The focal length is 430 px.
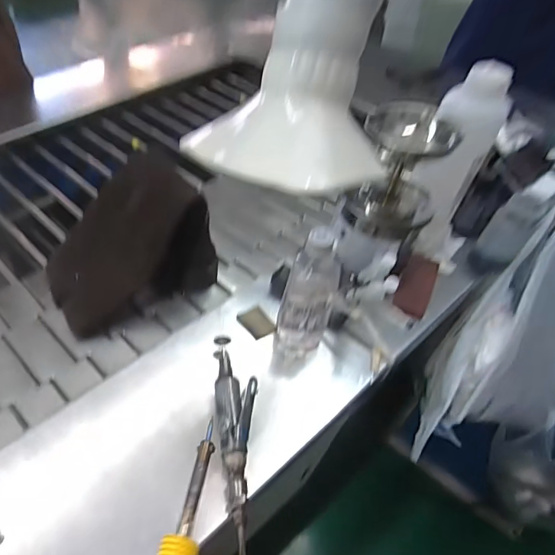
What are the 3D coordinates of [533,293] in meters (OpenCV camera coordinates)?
(0.415, 0.038, 0.807)

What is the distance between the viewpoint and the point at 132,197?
0.678 metres

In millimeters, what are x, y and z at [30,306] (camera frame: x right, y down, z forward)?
(-421, 47, 679)

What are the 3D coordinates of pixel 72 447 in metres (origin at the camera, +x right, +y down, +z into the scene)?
(-0.254, 0.209, 0.474)

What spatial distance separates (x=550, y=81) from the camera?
160.1 centimetres

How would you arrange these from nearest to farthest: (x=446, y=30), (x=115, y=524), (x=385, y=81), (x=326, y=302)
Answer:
(x=115, y=524) < (x=326, y=302) < (x=385, y=81) < (x=446, y=30)

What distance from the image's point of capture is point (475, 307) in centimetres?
84.2

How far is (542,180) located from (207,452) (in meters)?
1.025

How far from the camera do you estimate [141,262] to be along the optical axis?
2.173ft

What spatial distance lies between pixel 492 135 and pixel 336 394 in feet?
1.486

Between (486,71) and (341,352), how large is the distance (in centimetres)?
44.9

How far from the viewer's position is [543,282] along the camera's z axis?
0.826 m

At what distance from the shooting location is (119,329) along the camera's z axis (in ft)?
2.193

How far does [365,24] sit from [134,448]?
0.476 m

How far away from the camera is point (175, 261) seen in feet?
2.297

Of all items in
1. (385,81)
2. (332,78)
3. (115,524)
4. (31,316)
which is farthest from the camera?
(385,81)

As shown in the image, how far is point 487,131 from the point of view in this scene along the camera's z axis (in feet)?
2.508

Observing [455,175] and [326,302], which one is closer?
[326,302]

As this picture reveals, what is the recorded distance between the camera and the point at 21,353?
0.611 m

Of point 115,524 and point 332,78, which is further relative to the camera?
point 115,524

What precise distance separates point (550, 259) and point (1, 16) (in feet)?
4.527

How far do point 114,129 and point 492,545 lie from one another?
1557mm

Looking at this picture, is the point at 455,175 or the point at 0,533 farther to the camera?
the point at 455,175
